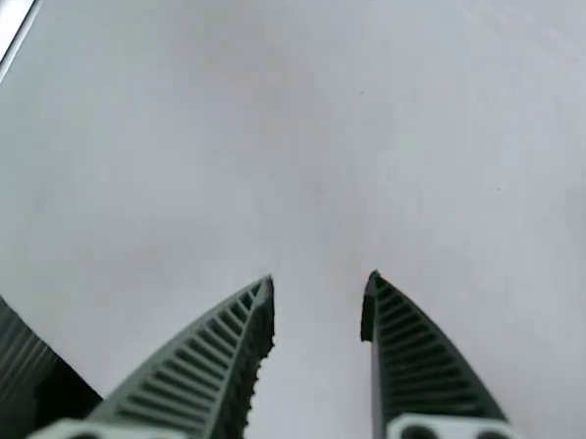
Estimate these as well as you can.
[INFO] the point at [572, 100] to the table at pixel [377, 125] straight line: 87 mm.
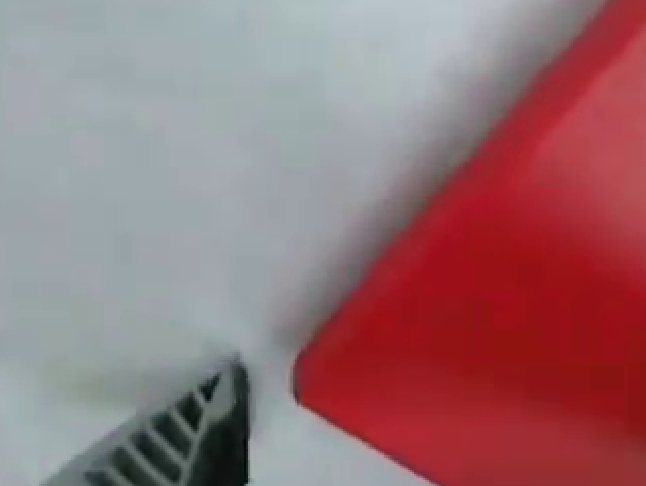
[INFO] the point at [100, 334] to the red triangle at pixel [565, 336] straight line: 57 mm.
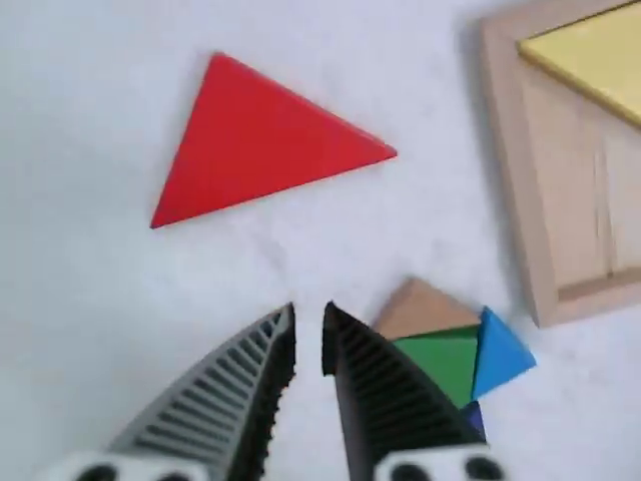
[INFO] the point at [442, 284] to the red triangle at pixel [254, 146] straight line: 100 mm.
